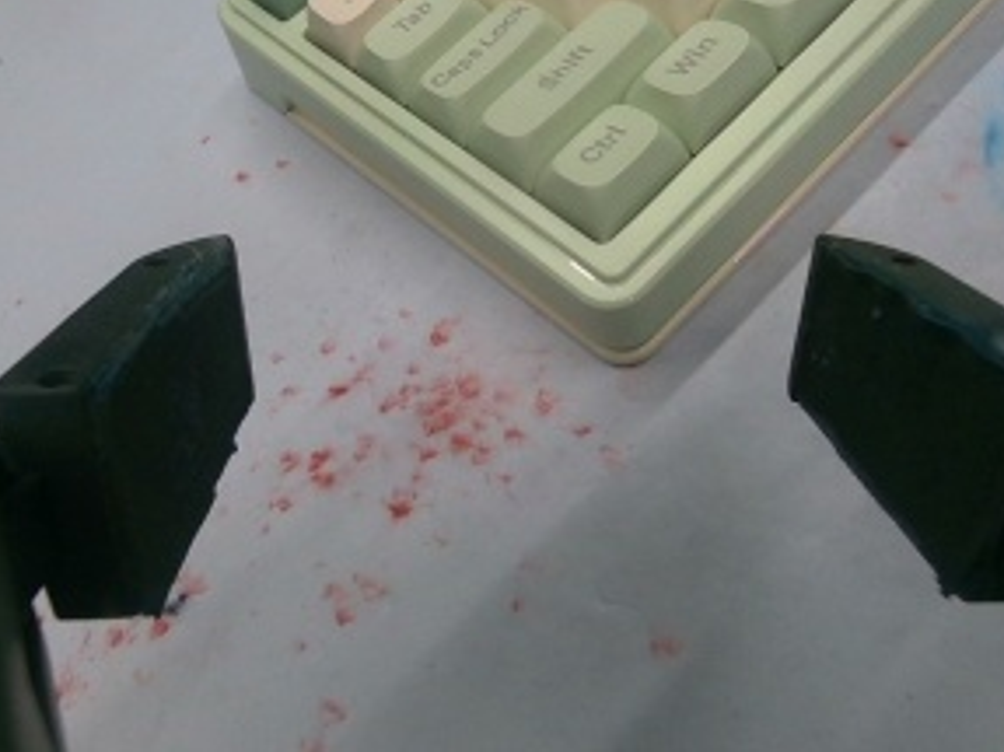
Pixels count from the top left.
(1) Give me the width of the Ctrl key located at (x=610, y=173), please. (in m)
Solution: 0.022 m
(2) Roughly how far is the keyboard located at (x=599, y=78) from the Ctrl key located at (x=610, y=173) in the actual scene in m?
Solution: 0.022 m
